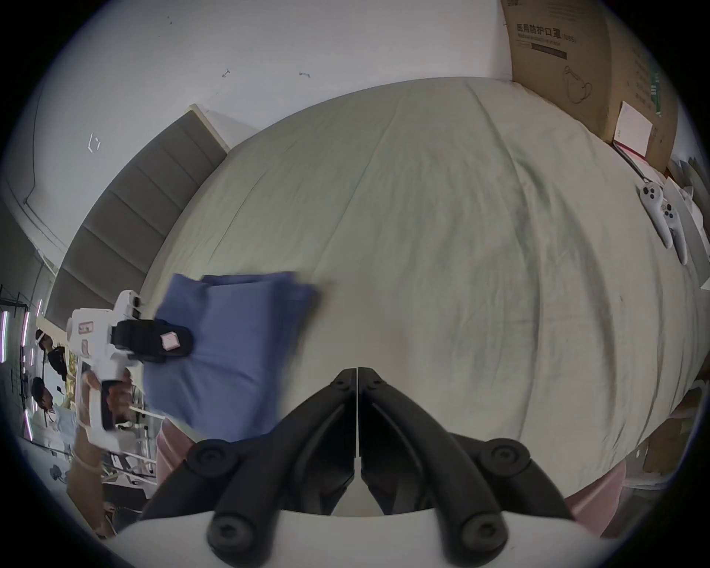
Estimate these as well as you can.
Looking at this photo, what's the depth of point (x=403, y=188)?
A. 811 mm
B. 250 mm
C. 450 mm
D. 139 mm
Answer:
B
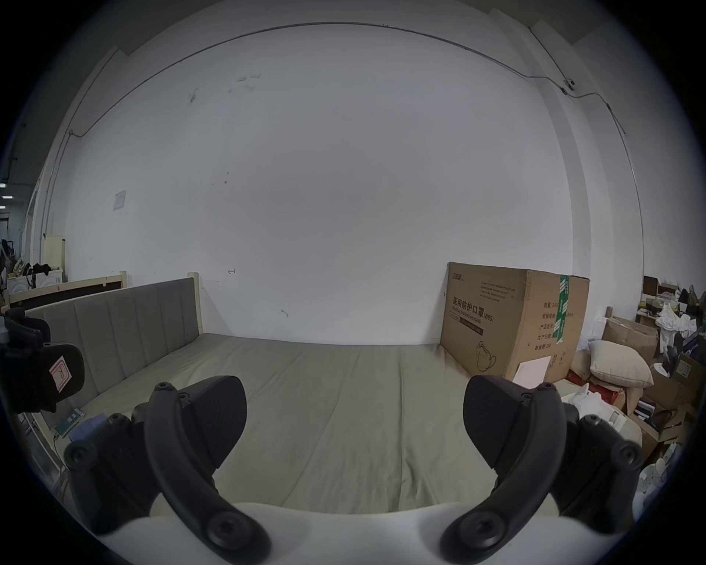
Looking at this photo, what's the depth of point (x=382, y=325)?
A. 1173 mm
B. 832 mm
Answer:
A
